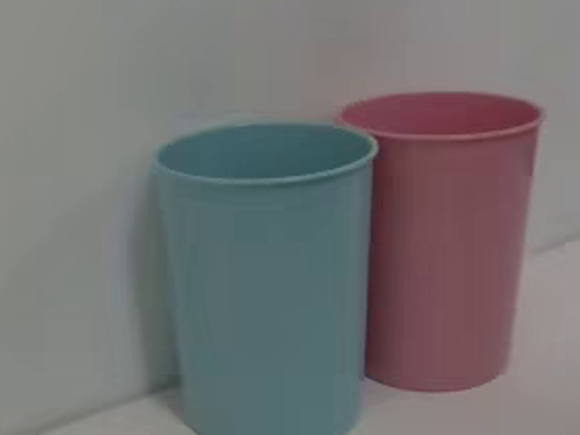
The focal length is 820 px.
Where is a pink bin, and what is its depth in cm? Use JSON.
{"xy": [446, 237], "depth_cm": 62.3}
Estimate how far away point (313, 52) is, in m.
0.691
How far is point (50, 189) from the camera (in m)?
0.618
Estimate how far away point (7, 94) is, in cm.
57.9
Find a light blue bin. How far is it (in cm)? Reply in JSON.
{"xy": [268, 286], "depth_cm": 56.5}
